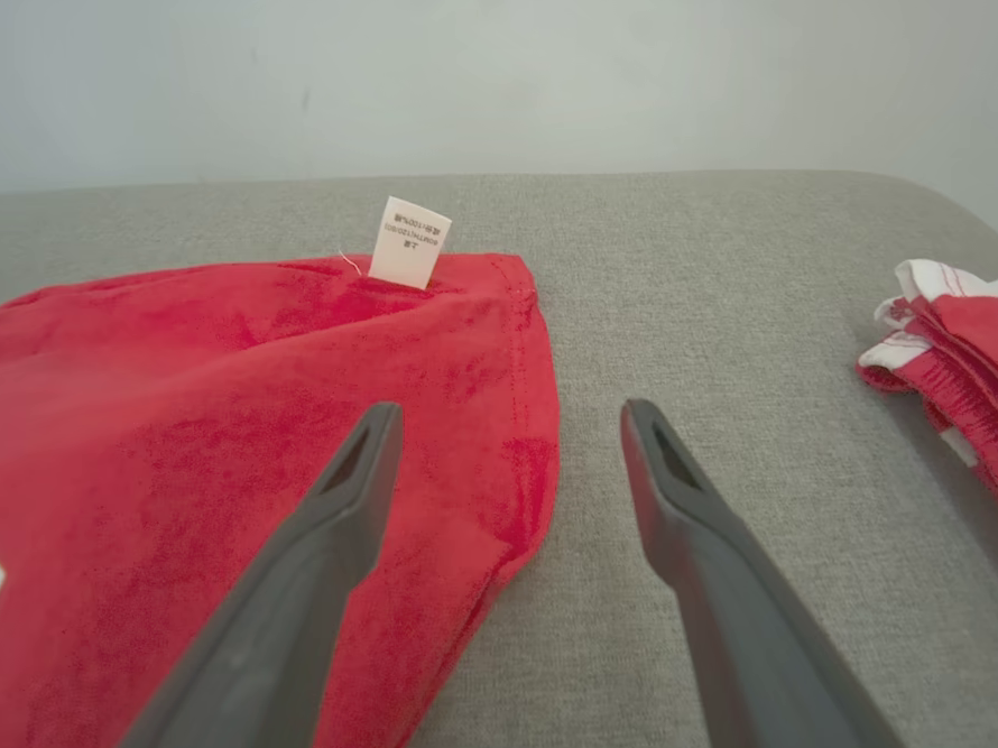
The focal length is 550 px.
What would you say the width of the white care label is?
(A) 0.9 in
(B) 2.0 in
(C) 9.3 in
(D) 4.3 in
(A)
